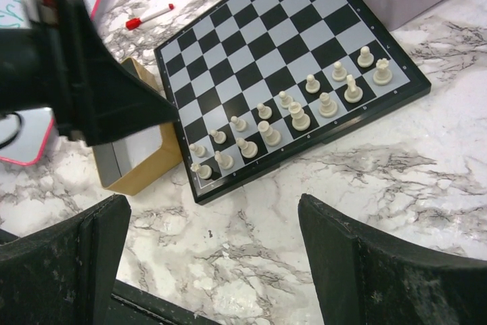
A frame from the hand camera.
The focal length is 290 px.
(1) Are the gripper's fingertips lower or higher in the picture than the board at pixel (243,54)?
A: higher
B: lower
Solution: B
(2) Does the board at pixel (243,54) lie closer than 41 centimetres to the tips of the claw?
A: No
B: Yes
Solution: B
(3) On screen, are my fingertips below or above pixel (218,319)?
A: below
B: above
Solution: B
